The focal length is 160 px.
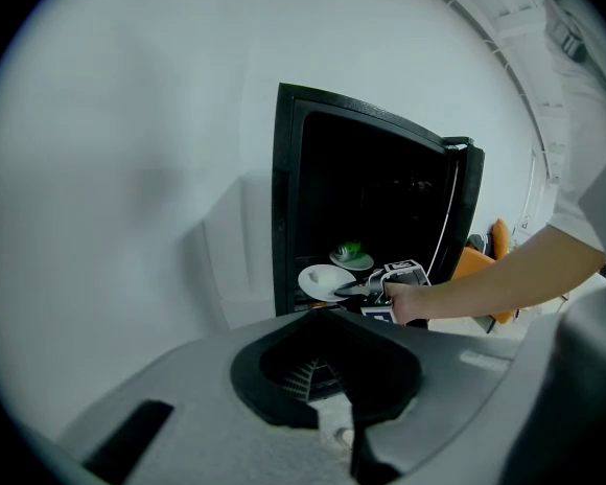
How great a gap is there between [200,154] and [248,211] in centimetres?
26.5

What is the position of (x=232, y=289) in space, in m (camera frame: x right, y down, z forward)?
(-0.327, 0.216, 0.692)

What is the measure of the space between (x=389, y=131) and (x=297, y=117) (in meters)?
0.140

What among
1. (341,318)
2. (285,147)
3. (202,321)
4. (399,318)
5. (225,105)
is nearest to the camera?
(341,318)

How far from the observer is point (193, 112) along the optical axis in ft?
1.137

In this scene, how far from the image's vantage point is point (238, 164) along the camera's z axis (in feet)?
1.614

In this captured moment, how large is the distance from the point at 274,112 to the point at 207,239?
528 mm

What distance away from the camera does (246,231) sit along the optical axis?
1.959 feet

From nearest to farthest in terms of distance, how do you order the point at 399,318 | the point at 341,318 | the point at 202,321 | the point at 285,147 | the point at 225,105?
1. the point at 341,318
2. the point at 285,147
3. the point at 399,318
4. the point at 225,105
5. the point at 202,321

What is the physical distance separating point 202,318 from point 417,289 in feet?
2.262

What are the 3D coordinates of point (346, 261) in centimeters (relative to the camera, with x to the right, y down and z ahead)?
(14.2, 6.4, 50.4)

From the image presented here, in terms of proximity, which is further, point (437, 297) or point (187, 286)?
point (187, 286)

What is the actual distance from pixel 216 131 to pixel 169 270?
45.6 cm

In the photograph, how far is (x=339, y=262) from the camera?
498mm

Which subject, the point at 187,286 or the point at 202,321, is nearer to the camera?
the point at 187,286

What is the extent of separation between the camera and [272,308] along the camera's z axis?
0.790 meters

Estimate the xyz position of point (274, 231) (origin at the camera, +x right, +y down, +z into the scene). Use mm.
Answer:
(-40, -15, 215)

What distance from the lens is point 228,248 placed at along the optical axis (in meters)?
0.605

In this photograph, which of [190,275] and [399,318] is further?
[190,275]

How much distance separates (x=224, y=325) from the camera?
2.395 ft

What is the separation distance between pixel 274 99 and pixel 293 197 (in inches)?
19.24

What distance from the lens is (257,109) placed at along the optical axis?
42.5 cm

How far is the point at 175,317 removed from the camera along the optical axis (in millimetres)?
366
